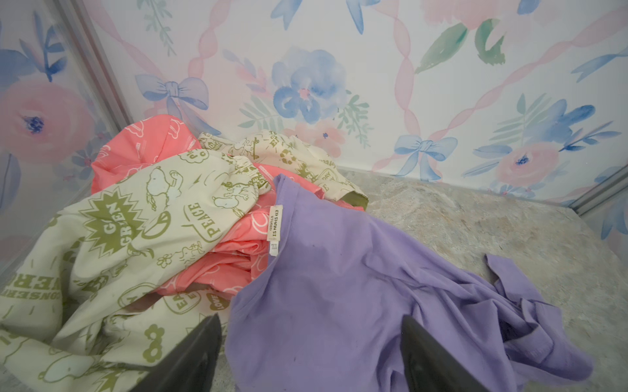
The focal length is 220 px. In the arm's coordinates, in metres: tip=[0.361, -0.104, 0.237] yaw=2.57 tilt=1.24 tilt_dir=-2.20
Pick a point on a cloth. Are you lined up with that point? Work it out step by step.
Cloth: at (339, 288)
Where the gripper would land if lowered straight down: (279, 383)
Error right in the picture ~ 0.061 m
Error up in the picture ~ 0.079 m
Picture right, in the arm's axes = (cos(yaw), sin(yaw)) = (cos(2.57), sin(2.57)) = (-0.841, 0.541)
Picture up, in the arm's axes = (-sin(yaw), cos(yaw)) = (-0.541, -0.841)
Move = error right * picture right + error up * picture up = 0.061 * (-0.841, 0.541) + 0.079 * (-0.541, -0.841) = (-0.094, -0.033) m
Goal = tip + move = (0.361, -0.104) + (-0.094, -0.033) = (0.267, -0.137) m
Length of the move = sqrt((-0.094)**2 + (-0.033)**2) = 0.100 m
Lined up (within 0.02 m)? 0.100 >= 0.02, so no
